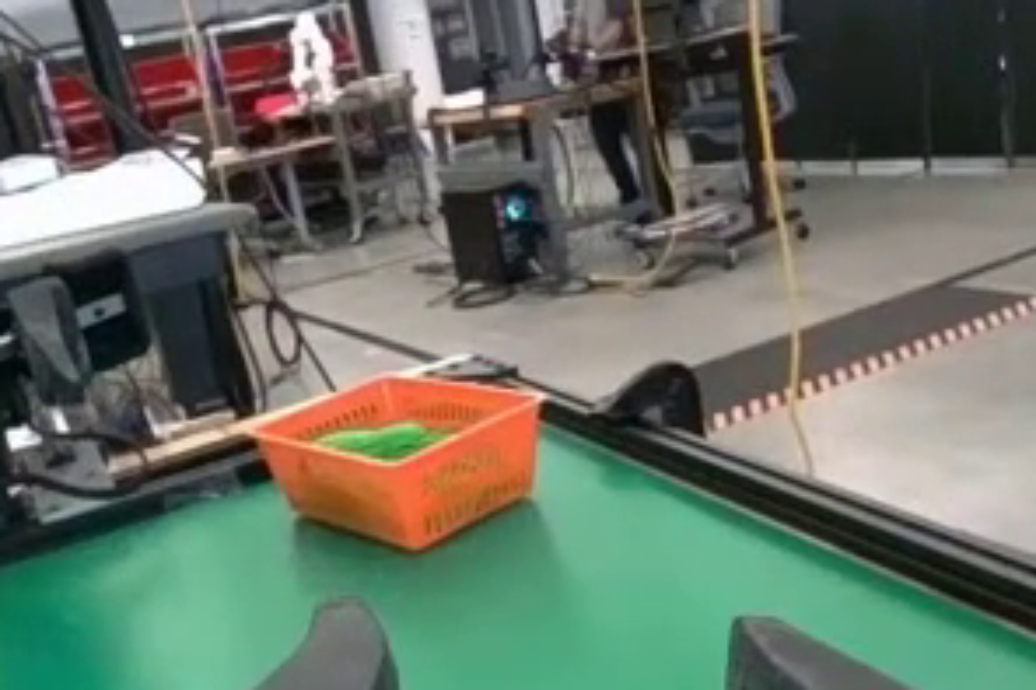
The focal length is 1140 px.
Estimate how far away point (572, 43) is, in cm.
483.7
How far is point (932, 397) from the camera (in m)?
3.124
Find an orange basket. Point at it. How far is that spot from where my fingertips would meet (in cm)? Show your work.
Where the fingertips would meet: pixel (573, 654), depth ≈ 10.9 cm
Orange basket: pixel (414, 502), depth ≈ 60.0 cm
Forward = object depth - fingertip depth = 60.0 - 10.9 = 49.1 cm
Right of the fingertips ≈ -3.6 cm
Down from the fingertips ≈ 0.3 cm
Straight-line distance = √(forward² + right² + down²) = √(49.1² + (-3.6)² + 0.3²) = 49.2 cm
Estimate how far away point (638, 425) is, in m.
0.694
